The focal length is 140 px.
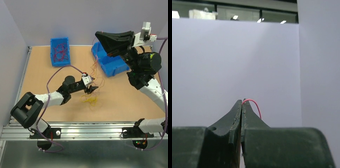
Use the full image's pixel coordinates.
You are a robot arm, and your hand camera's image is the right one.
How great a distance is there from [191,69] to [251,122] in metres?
0.683

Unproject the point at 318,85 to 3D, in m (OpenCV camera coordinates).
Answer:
(0.324, 0.005, 0.737)

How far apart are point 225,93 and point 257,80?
0.638ft

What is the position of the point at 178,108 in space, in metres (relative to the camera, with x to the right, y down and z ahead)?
(-0.389, 0.123, 0.671)

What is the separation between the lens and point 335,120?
681 mm

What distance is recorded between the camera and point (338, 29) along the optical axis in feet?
1.882

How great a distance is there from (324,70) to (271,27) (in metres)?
0.368

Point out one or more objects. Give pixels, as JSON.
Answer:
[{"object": "red strand", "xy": [257, 105]}]

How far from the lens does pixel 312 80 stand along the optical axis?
2.539ft

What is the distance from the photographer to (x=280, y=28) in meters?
0.814

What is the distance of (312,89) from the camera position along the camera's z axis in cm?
78.7

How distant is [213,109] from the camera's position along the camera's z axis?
72.4 cm

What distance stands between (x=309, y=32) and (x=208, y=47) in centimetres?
52.6

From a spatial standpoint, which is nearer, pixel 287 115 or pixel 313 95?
pixel 313 95

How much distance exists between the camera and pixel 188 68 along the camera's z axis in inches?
26.52

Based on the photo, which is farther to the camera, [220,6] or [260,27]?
[220,6]

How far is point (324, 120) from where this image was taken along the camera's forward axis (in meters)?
0.744

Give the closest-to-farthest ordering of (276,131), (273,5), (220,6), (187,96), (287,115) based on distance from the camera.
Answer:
(276,131) → (187,96) → (287,115) → (220,6) → (273,5)
